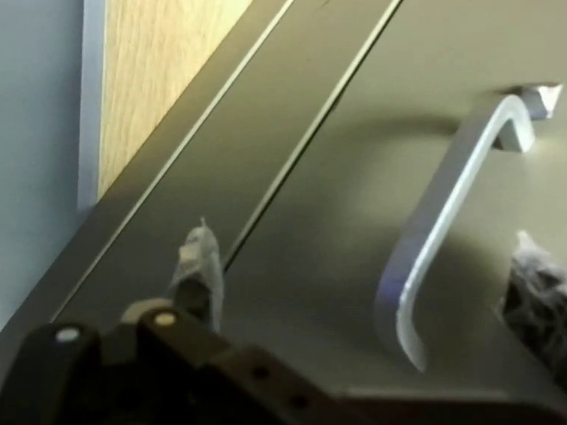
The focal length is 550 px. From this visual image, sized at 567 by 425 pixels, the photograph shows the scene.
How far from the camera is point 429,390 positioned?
0.554ft

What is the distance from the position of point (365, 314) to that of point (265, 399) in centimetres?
11.8

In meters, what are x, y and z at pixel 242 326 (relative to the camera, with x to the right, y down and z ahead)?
(-0.017, 0.046, 0.221)

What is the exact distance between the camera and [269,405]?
8.3 cm

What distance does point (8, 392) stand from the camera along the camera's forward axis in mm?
89

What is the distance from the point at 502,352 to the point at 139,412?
109mm

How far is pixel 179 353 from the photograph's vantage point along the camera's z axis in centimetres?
10.1

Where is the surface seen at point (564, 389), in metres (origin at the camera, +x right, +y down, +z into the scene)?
(0.068, 0.043, 0.137)

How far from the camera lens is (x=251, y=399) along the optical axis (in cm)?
8.4

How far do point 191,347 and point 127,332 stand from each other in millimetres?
21

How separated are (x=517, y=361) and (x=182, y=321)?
0.340ft

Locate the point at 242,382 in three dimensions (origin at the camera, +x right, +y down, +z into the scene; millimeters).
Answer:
(-7, 27, 88)

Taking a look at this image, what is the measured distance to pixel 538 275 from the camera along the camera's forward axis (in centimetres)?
14.9

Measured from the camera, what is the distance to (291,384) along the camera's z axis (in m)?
0.089

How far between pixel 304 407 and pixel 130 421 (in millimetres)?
50

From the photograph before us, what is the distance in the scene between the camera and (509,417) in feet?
0.305

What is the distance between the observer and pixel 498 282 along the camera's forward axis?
0.181 m
